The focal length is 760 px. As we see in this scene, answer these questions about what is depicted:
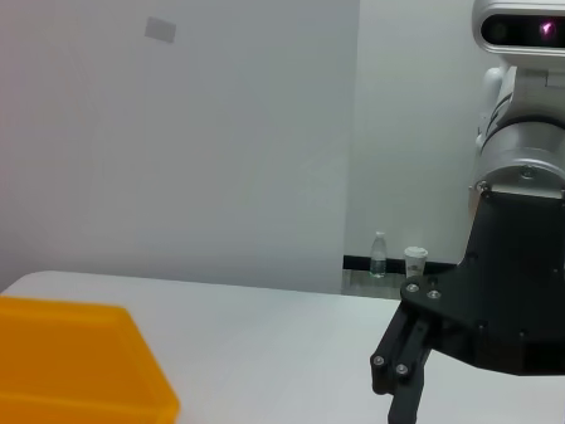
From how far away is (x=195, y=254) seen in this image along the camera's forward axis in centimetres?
85.5

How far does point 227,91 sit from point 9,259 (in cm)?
31.7

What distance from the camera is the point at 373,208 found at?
2934 mm

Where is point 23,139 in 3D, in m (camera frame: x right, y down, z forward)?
(-0.279, -0.079, 0.832)

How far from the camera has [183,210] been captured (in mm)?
841

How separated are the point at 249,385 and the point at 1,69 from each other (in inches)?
17.29

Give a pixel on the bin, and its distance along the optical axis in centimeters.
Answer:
(22, 390), 47.1 centimeters

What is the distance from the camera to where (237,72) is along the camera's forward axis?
79.2 cm

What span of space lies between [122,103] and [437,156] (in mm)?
2153

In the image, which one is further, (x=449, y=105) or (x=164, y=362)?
(x=449, y=105)

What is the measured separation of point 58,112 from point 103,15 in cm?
11.6

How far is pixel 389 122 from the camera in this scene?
9.220 ft

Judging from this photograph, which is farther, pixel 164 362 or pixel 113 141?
pixel 113 141

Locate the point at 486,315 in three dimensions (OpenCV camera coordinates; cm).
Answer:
(9.4, 4.8, 35.6)

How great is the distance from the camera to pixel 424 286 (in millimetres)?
376

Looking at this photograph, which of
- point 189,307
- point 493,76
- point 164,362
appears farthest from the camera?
point 493,76

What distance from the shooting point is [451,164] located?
2834mm

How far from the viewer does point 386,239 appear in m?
2.97
